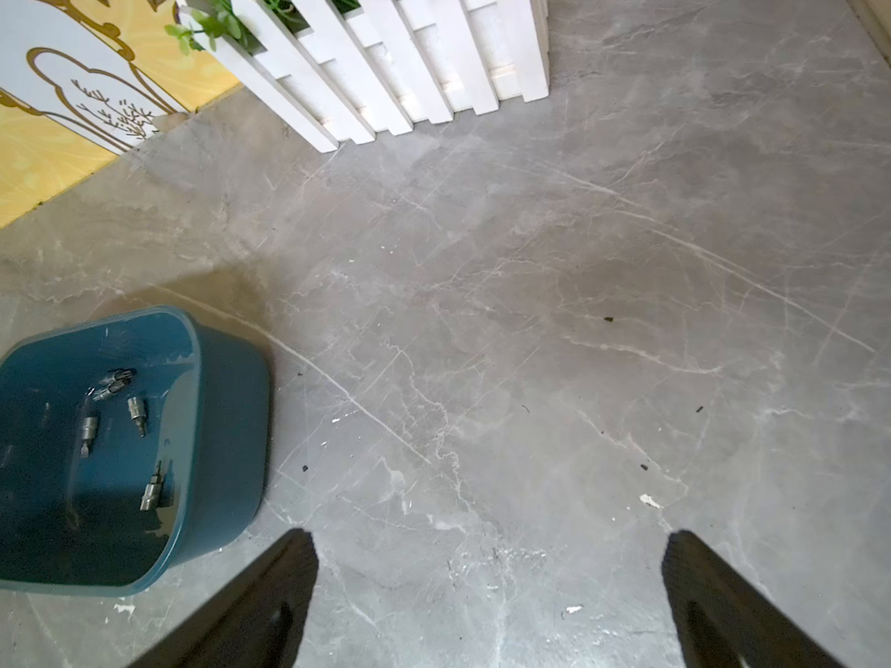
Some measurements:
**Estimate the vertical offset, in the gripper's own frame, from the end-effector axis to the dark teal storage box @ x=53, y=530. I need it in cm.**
Down 19.4 cm.

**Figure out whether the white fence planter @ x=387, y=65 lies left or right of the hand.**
Left.

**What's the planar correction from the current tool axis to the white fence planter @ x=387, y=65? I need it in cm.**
Left 6.8 cm, up 12.7 cm.

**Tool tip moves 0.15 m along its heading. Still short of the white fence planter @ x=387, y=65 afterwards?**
Yes.

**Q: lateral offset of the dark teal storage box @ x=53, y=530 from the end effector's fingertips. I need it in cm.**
Left 36.9 cm.

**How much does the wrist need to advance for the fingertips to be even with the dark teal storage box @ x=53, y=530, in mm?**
153 mm.

